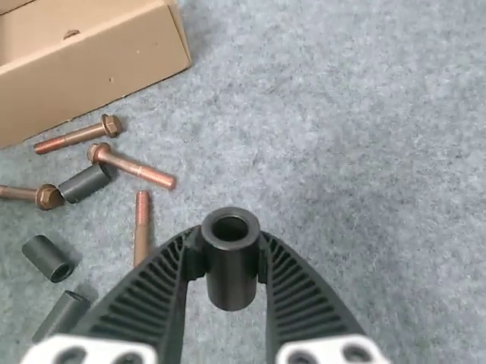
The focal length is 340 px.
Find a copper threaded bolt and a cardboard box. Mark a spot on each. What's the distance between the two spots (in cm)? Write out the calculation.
Copper threaded bolt: at (110, 127), depth ≈ 27.8 cm
Cardboard box: at (129, 45), depth ≈ 26.5 cm
Difference across the image ≈ 6.4 cm
Depth difference = 27.8 − 26.5 = 1.3 cm
Straight-line distance = √(difference across the image² + depth difference²) = √(6.4² + 1.3²) = 6.5 cm
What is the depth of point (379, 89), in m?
0.279
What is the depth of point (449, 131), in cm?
25.6
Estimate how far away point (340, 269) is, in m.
0.225
